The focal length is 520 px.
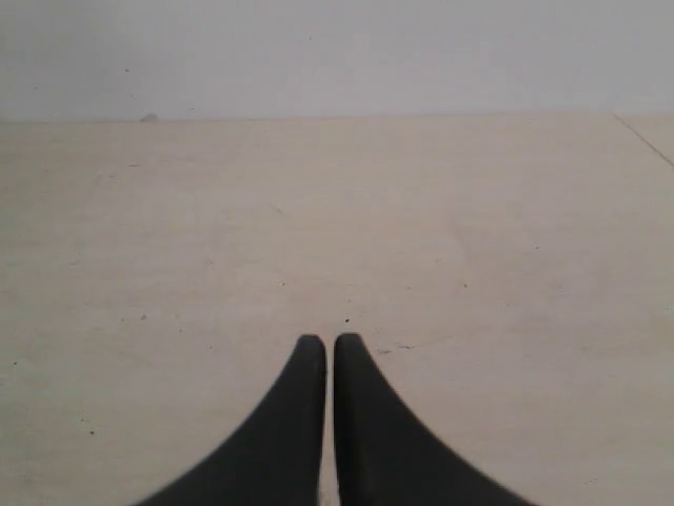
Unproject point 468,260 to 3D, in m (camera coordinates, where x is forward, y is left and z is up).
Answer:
(0.428, -0.109, -0.024)

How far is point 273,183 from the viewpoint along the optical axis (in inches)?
21.17

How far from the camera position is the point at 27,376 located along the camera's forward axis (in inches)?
13.25

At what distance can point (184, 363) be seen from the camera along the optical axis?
13.53 inches

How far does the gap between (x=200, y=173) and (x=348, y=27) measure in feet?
0.788

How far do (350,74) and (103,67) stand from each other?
11.70 inches

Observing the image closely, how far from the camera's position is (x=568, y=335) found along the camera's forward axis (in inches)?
14.11

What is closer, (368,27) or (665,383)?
(665,383)

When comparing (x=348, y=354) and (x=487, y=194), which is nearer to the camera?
(x=348, y=354)

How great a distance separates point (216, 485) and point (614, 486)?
0.924 ft

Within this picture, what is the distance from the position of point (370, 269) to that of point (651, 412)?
0.208 m

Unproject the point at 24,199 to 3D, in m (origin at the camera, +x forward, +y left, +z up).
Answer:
(0.518, 0.307, 0.031)

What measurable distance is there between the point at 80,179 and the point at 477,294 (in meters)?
0.419

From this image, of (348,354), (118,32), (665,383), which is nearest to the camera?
(348,354)

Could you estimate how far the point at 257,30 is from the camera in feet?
1.986

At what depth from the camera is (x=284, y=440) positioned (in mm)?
74

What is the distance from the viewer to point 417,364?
0.339m

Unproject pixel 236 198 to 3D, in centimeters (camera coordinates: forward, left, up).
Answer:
(51.5, 9.8, 3.2)

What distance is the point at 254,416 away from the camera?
0.267 feet

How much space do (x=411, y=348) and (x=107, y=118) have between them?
0.520 metres

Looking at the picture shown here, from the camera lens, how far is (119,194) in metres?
0.524

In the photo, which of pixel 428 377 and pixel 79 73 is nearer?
pixel 428 377

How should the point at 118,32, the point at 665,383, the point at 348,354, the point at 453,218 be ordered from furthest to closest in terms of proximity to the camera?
1. the point at 118,32
2. the point at 453,218
3. the point at 665,383
4. the point at 348,354
